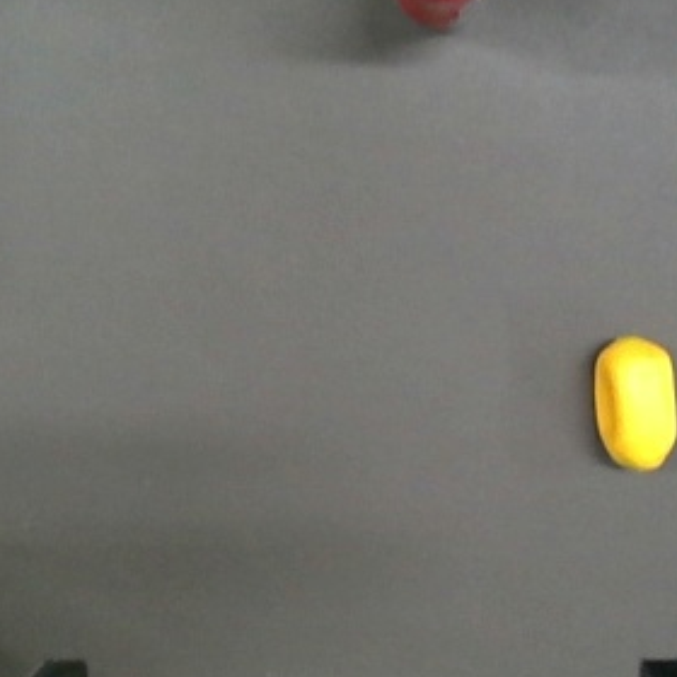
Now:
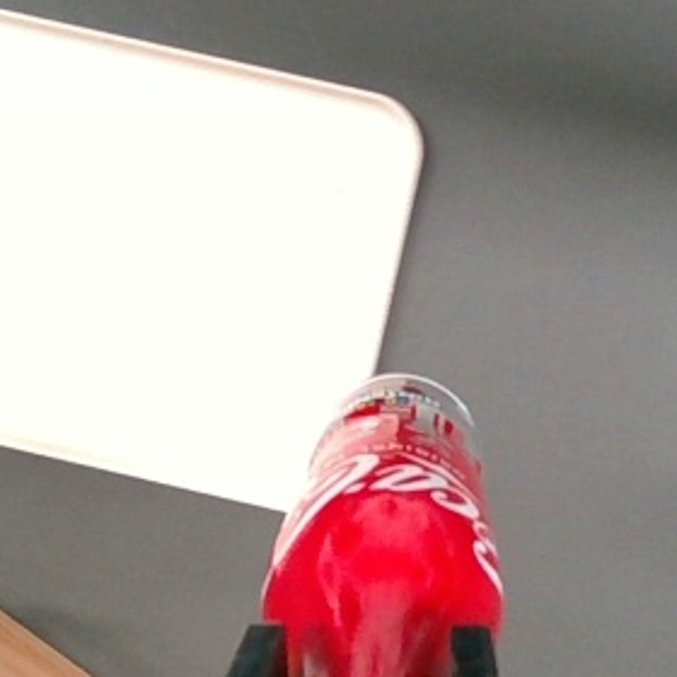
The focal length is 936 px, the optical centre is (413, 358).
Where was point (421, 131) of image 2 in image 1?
out of view
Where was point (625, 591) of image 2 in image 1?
[267, 355]
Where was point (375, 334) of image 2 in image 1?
out of view
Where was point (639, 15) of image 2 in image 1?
out of view
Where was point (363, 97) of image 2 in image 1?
out of view
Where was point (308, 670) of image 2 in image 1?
moved
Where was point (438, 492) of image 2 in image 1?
out of view
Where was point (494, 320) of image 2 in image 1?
[77, 87]
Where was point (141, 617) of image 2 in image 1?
out of view
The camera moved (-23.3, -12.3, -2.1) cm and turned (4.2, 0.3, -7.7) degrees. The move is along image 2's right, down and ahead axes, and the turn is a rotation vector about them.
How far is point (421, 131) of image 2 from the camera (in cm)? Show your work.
Match in image 1: out of view, so can't triangulate
Depth by eye: about 57.2 cm
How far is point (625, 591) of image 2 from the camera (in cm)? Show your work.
Match in image 1: (267, 355)
Lens distortion: small
Without the rotation = (267, 355) rotated by (-4.2, -0.3, 7.7) degrees = (259, 404)
Disparity in x = 259 - 625 = -366 px
Pixels from centre = 259 - 413 = -154 px
Depth = (focal length * move right - pixels from centre * move ahead) / disparity = (936 * (-23.3) - (-154) * (-2.1)) / (-366) = (-21808.8 - 323.4) / (-366) = -22132.2 / (-366) = 60.5 cm
